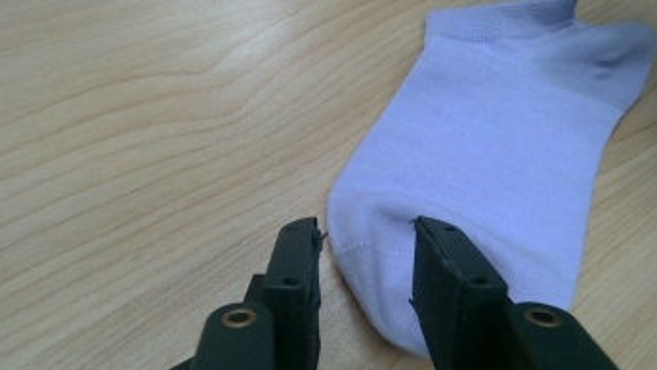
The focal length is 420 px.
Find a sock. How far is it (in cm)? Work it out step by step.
Pixel: (474, 157)
Edges: (370, 135), (589, 208)
Apparent span = √((589 - 370)² + (208 - 135)²) = 231 px
True span ≈ 8.1 cm
Distance from the camera = focal length × true span / apparent span = 420 × 8.1 / 231 = 14.7 cm
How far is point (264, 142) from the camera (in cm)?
14.9
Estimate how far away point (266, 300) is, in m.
0.075
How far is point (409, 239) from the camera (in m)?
0.119
